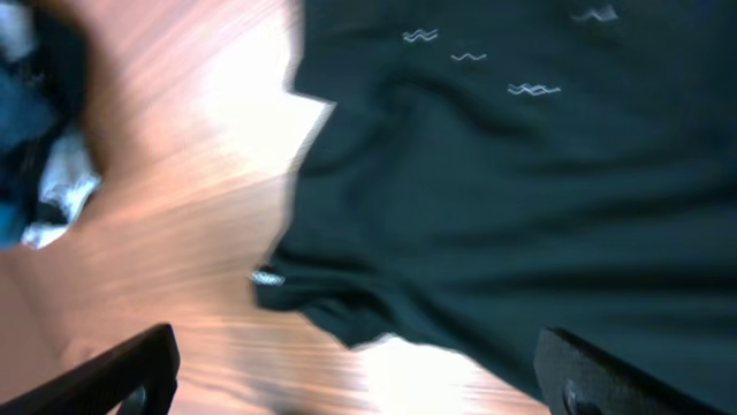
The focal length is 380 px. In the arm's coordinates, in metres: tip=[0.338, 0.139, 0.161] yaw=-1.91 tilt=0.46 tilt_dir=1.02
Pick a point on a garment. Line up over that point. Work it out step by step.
Garment: at (515, 188)
Going straight down, the gripper lands at: (482, 181)
Offset right in the image: about 0.021 m
Offset up in the image: about -0.002 m
Image right, in the arm's axes = (cos(yaw), sin(yaw)) = (cos(-1.91), sin(-1.91)) = (-0.333, -0.943)
Image up, in the arm's axes = (-sin(yaw), cos(yaw)) = (0.943, -0.333)
Move = offset right * image right + offset up * image up = 0.021 * (-0.333, -0.943) + (-0.002) * (0.943, -0.333) = (-0.009, -0.019) m
Target = tip + move = (0.338, 0.139) + (-0.009, -0.019) = (0.329, 0.120) m
Length of the move = sqrt((-0.009)^2 + (-0.019)^2) = 0.021 m
Lined up already (within 0.02 m)? 0.021 >= 0.02, so no
